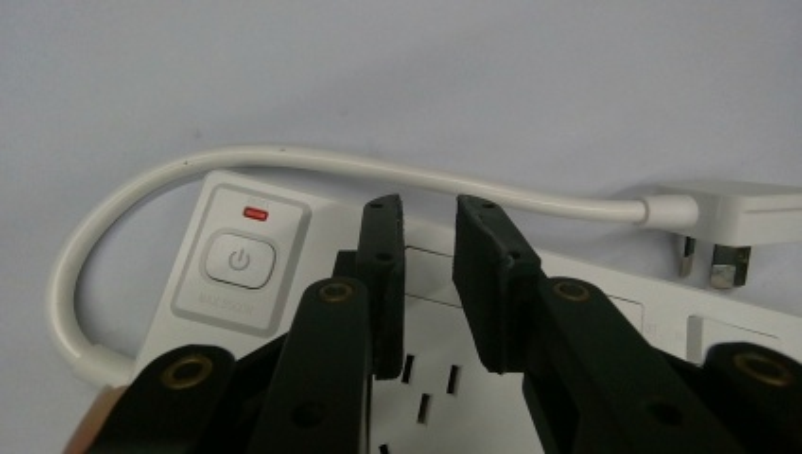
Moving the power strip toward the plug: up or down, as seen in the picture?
Up.
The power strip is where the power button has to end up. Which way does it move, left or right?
Right.
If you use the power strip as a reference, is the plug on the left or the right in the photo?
Right.
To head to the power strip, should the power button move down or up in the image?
Down.
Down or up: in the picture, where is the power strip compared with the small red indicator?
Down.
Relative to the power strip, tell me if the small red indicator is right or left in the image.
Left.
